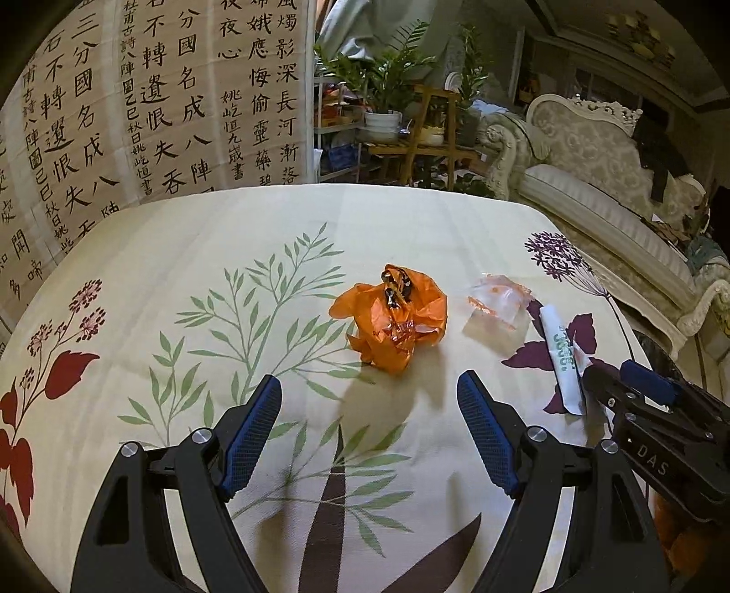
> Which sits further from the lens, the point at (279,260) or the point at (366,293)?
The point at (279,260) is deeper.
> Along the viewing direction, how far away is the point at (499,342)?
187 mm, roughly.
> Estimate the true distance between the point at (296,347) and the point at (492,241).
About 233 mm.
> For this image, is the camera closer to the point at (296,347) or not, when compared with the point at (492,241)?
yes
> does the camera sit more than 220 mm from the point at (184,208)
yes
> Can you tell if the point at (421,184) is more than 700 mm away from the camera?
yes
